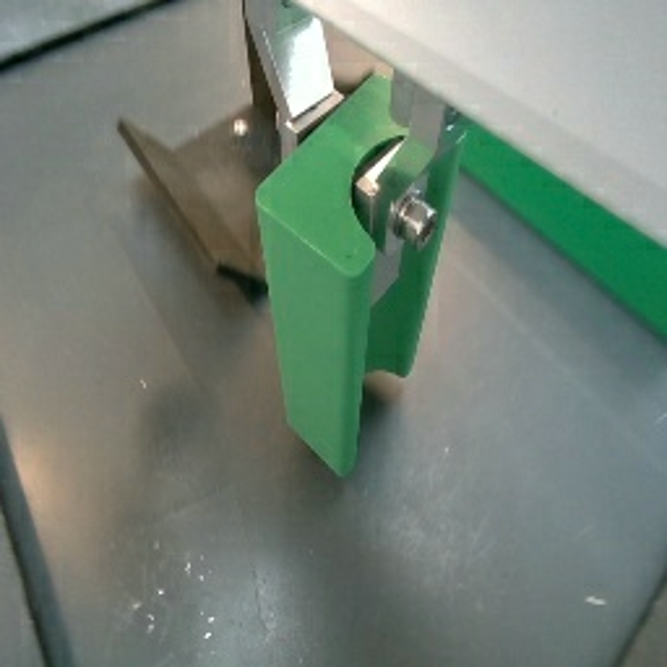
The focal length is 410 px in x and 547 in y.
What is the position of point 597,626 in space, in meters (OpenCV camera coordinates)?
(0.113, 0.091, 0.167)

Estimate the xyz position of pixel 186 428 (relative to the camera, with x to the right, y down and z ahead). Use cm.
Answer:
(-7.0, 3.6, 20.4)

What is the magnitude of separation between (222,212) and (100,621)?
0.178 m

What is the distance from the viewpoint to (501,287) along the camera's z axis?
9.59 inches

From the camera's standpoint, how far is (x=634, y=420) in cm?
20.6

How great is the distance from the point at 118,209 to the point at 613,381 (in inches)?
12.22

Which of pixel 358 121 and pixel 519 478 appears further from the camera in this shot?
pixel 519 478

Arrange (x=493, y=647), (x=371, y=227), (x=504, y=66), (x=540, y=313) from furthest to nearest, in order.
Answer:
1. (x=540, y=313)
2. (x=493, y=647)
3. (x=371, y=227)
4. (x=504, y=66)

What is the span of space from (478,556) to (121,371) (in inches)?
7.54

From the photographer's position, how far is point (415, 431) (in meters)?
0.204

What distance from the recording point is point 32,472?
194 mm

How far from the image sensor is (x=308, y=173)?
0.388 ft

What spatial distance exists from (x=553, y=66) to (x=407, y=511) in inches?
6.15

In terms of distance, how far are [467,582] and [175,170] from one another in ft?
0.787

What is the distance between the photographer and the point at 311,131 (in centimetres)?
13.1

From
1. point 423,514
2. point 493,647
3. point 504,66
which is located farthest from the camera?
point 423,514

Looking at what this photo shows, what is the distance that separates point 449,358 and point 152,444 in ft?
0.519

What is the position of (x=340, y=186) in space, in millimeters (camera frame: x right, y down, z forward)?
(4, -32, 116)

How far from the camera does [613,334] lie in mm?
230

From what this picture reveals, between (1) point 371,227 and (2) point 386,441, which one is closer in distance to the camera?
(1) point 371,227

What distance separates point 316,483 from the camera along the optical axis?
19.3cm

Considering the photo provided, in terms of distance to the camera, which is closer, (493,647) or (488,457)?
(493,647)

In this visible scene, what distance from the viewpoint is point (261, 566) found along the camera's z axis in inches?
6.96
